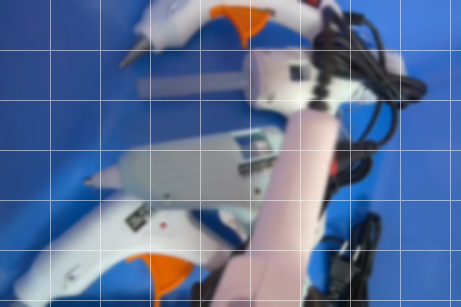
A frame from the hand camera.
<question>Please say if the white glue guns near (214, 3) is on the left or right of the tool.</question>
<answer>left</answer>
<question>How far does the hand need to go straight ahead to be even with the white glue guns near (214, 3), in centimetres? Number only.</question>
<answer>13.3</answer>
